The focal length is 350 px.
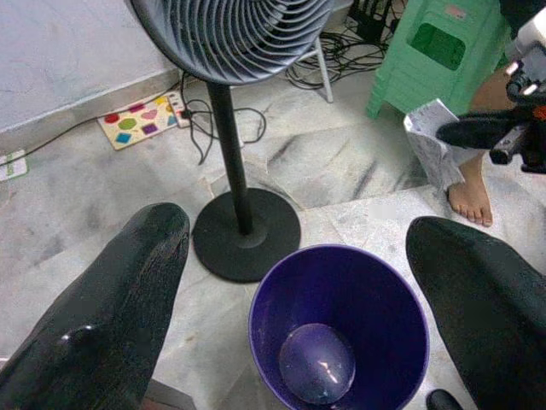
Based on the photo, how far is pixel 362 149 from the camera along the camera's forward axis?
3.655ft

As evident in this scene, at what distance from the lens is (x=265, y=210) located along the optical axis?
3.151ft

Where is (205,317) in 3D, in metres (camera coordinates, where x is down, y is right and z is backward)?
(0.265, -0.166, -0.818)

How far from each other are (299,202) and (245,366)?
45.4 cm

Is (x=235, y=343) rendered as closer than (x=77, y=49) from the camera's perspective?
Yes

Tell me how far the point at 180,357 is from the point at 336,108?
36.17 inches

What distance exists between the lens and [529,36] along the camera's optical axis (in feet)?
0.671

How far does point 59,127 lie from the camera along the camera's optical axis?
113.4 cm

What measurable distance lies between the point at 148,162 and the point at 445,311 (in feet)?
3.604

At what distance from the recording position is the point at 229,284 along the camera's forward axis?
0.863m

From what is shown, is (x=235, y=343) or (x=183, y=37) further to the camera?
(x=235, y=343)

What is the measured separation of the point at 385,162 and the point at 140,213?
1074 mm

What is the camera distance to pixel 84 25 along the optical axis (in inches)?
39.58

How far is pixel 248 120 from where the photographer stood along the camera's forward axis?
46.75 inches

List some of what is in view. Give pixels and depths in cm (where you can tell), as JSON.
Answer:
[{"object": "bin", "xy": [282, 289]}, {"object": "paper", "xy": [431, 141], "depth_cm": 31.2}]

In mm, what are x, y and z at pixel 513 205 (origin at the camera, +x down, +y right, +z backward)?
(2, 692, -1009)

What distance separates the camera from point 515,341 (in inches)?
2.41

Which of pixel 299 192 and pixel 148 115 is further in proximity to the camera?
pixel 148 115
